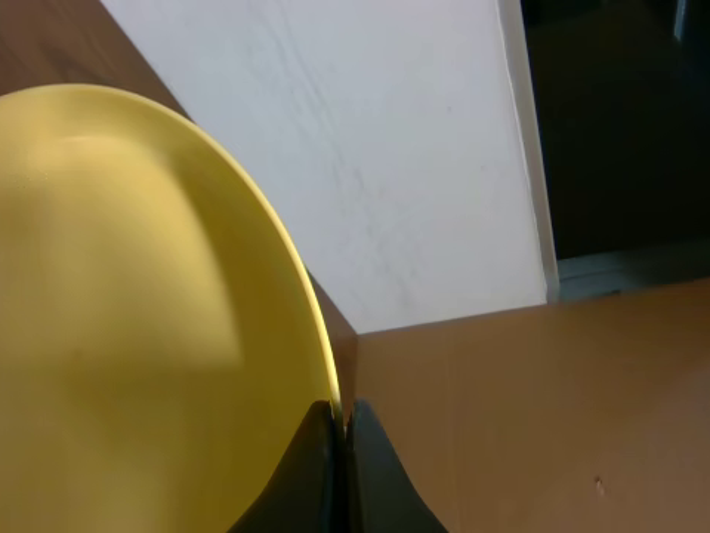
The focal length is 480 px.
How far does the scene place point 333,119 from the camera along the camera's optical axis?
1.868 ft

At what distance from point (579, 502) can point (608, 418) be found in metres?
0.13

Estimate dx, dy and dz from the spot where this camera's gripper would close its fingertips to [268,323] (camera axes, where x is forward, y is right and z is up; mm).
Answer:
(28, -18, 20)

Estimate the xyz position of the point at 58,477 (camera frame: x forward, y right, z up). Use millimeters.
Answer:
(129, -82, -59)

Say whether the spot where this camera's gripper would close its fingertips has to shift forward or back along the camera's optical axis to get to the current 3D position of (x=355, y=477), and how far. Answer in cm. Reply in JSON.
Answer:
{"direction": "back", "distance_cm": 2.9}

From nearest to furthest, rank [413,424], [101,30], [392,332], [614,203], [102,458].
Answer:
[102,458] → [101,30] → [413,424] → [392,332] → [614,203]

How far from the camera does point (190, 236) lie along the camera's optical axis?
129 mm

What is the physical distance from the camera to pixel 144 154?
5.07 inches

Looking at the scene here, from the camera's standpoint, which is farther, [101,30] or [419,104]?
[419,104]

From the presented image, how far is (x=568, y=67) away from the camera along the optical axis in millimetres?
1026

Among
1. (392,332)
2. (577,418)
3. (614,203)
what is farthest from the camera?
(614,203)

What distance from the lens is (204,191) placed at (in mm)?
128

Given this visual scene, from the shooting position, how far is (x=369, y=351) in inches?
36.76

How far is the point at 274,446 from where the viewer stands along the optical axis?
0.12 m

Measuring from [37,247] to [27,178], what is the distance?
0.065 ft

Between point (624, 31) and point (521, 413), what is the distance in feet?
2.57

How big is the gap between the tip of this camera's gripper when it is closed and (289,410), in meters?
0.03

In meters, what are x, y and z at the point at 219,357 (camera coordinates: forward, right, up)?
(0.127, -0.036, -0.024)

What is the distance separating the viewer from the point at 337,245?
752mm

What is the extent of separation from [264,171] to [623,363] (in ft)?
1.98

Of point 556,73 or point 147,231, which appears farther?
point 556,73

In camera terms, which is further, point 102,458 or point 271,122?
point 271,122

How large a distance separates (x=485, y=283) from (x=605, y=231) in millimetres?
545

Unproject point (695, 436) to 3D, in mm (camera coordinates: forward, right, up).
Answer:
(652, 451, -225)

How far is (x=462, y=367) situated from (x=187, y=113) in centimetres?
59.5

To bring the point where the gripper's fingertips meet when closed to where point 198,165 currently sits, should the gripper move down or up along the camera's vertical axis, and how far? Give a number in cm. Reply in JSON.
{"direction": "up", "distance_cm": 6.1}

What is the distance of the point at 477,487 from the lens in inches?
28.30
